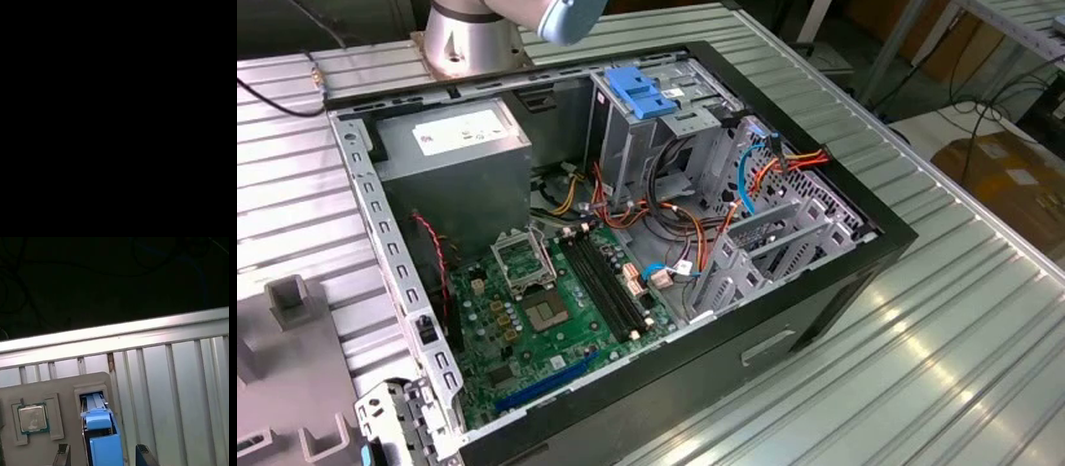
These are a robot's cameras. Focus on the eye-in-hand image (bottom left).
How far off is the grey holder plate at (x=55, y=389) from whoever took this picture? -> Its depth is about 11.7 inches.
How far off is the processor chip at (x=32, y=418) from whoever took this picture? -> Its depth is about 11.1 inches.
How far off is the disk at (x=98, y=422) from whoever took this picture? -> Its depth is about 6.0 inches.
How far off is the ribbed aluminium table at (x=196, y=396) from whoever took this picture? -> Its depth is about 12.9 inches.
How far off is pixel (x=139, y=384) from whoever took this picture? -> Its depth is about 12.6 inches.
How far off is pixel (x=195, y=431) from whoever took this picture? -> Its depth is about 12.8 inches.
